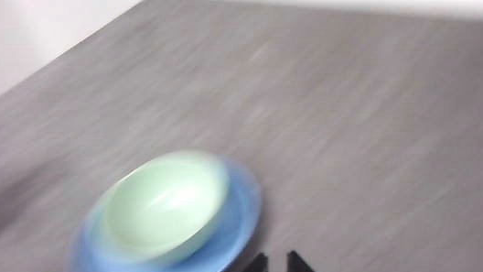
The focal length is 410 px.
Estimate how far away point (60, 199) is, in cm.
55.8
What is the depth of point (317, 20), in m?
0.811
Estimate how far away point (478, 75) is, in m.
0.616
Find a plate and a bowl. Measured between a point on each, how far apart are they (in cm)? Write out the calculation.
Plate: pixel (232, 237), depth ≈ 45.9 cm
Bowl: pixel (166, 204), depth ≈ 49.4 cm
Offset across the image ≈ 9.0 cm
Depth offset = 49.4 - 45.9 = 3.5 cm
Total distance = √(offset across the image² + depth offset²) = √(9.0² + 3.5²) = 9.7 cm
